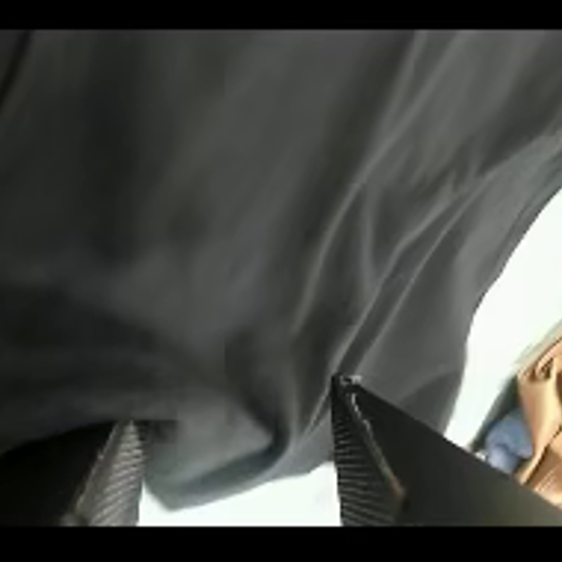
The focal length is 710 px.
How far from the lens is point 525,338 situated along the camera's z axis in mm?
517

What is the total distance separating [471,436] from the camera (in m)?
0.546

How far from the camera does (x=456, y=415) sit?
471 millimetres

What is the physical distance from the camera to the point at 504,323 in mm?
446

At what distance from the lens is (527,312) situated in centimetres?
48.0

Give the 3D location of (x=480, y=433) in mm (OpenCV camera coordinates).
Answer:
(158, 121, 570)

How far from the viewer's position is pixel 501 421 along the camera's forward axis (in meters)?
0.586

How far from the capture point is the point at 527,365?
1.894 ft

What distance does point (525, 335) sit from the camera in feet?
1.674

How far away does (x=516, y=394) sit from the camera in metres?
0.601
